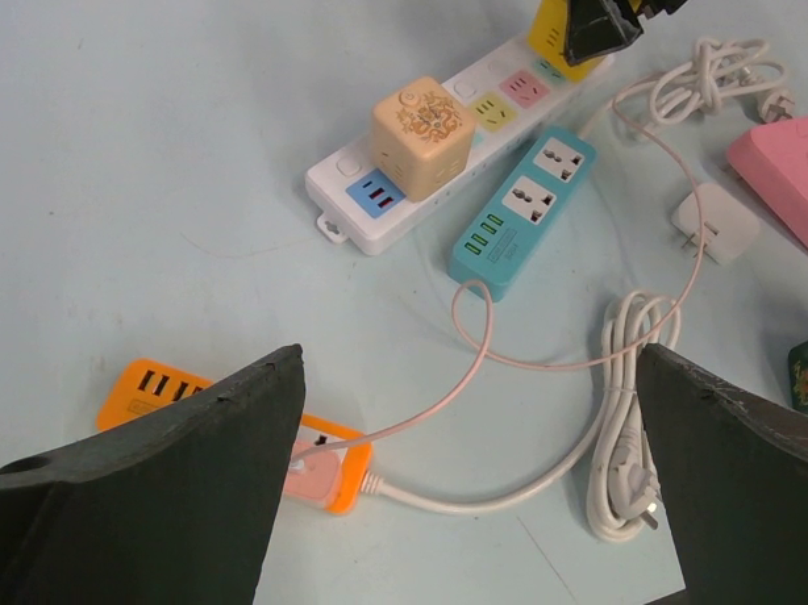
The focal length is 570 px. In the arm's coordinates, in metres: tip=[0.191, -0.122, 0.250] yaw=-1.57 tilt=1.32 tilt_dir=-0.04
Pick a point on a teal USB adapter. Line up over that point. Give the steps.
Teal USB adapter: pixel (500, 240)
Spot straight below the gripper: (418, 481)
Error right in the picture ≈ 0.052 m
Error up in the picture ≈ 0.168 m
Picture right, in the arm's axes = (cos(yaw), sin(yaw)) = (cos(-1.57), sin(-1.57)) = (0.001, -1.000)
Picture up, in the arm's axes = (-sin(yaw), cos(yaw)) = (1.000, 0.001)
Move = error right · picture right + error up · picture up = 0.052 · (0.001, -1.000) + 0.168 · (1.000, 0.001) = (0.168, -0.052) m
New position = tip + move = (0.191, -0.122) + (0.168, -0.052) = (0.359, -0.174) m
Length of the move = √(0.168² + (-0.052)²) = 0.176 m
Lined up before moving (within 0.02 m)? 0.176 ≥ 0.02, so no
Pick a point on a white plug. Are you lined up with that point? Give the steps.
White plug: pixel (732, 226)
Spot straight below the gripper: (418, 481)
Error right in the picture ≈ 0.256 m
Error up in the picture ≈ 0.208 m
Picture right, in the arm's axes = (cos(yaw), sin(yaw)) = (cos(-1.57), sin(-1.57)) = (0.001, -1.000)
Picture up, in the arm's axes = (-sin(yaw), cos(yaw)) = (1.000, 0.001)
Move = error right · picture right + error up · picture up = 0.256 · (0.001, -1.000) + 0.208 · (1.000, 0.001) = (0.208, -0.256) m
New position = tip + move = (0.191, -0.122) + (0.208, -0.256) = (0.399, -0.378) m
Length of the move = √(0.208² + (-0.256)²) = 0.330 m
Lined up (within 0.02 m)? 0.330 ≥ 0.02, so no
